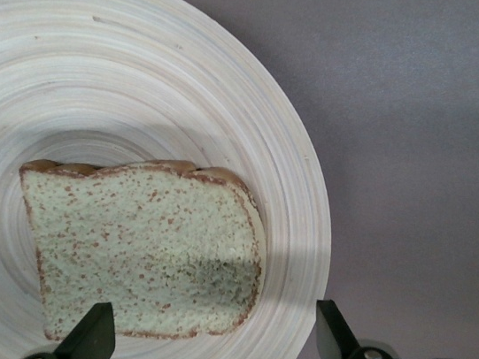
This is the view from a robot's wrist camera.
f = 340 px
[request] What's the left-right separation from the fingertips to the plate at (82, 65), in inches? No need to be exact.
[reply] 3 in left
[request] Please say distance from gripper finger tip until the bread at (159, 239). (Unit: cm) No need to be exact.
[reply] 6 cm
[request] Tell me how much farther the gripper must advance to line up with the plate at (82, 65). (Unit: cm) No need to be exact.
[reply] 4 cm
